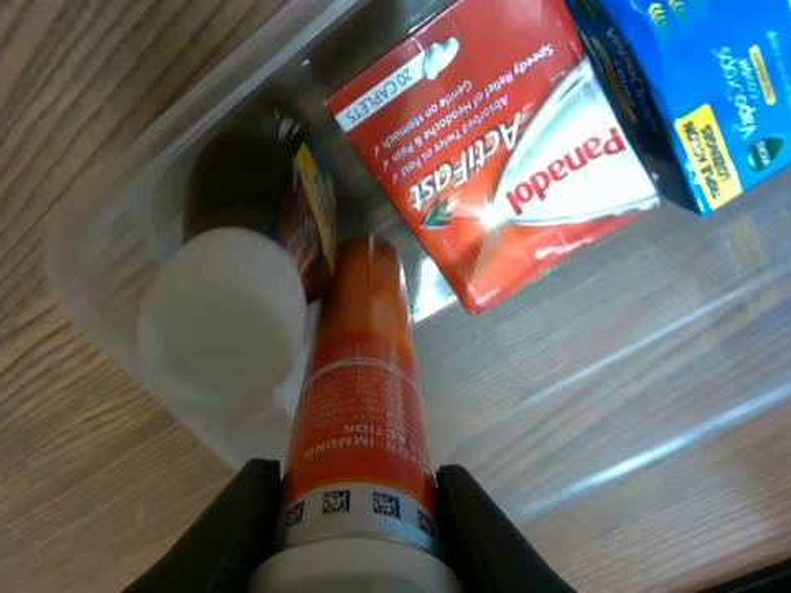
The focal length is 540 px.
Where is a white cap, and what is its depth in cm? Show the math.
Pixel: (224, 303)
Edge pixels: (181, 395), (273, 241)
Apparent size = √((273 − 181)² + (395 − 241)²) = 179 px
Real size ≈ 3.4 cm
Distance = focal length × real size / apparent size = 540 × 3.4 / 179 = 10.3 cm
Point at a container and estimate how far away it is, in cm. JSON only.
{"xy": [707, 315], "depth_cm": 23.2}
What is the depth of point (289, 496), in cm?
8.2
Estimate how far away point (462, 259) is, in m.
0.175
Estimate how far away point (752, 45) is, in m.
0.145
